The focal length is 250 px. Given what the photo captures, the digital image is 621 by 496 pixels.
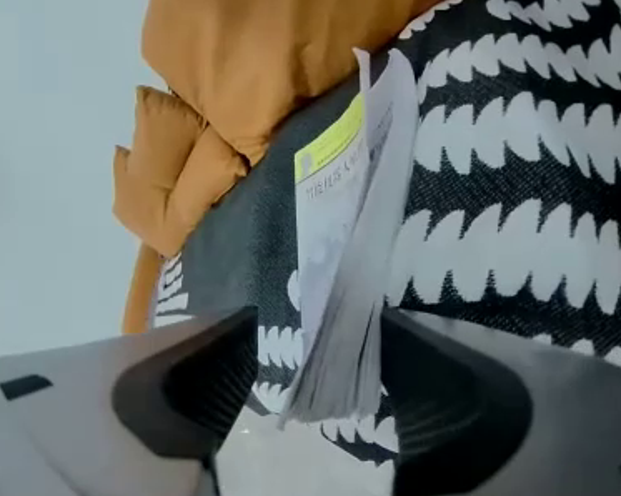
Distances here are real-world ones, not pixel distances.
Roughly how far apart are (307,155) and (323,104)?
90 millimetres

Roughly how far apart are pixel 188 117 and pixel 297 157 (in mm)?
377

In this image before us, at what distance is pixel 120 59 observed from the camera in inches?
19.65

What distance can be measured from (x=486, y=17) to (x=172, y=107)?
0.608m

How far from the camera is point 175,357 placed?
0.233 feet

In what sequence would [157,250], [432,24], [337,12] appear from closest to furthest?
[432,24], [337,12], [157,250]

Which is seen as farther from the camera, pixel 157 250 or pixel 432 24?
pixel 157 250

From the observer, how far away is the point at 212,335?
8.8 cm

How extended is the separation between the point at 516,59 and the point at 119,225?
1584mm

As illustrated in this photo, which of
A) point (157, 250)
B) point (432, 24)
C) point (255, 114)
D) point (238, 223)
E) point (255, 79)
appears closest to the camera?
point (432, 24)

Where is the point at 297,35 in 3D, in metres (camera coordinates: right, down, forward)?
(-0.019, -0.267, 0.250)

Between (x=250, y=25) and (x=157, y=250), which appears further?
(x=157, y=250)

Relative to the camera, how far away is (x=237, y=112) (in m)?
0.394

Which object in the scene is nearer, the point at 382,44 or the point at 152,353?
the point at 152,353

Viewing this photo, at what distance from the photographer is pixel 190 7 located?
25.3 cm

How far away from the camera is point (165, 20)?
0.934 feet

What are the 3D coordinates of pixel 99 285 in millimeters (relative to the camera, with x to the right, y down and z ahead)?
(-1154, 256, 1188)

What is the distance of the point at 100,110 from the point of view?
24.65 inches

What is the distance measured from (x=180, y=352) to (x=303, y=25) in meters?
0.348

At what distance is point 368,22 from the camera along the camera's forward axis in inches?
8.59

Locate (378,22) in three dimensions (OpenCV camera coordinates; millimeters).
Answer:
(81, -259, 215)

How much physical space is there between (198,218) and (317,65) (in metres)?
0.590

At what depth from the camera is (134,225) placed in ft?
3.252
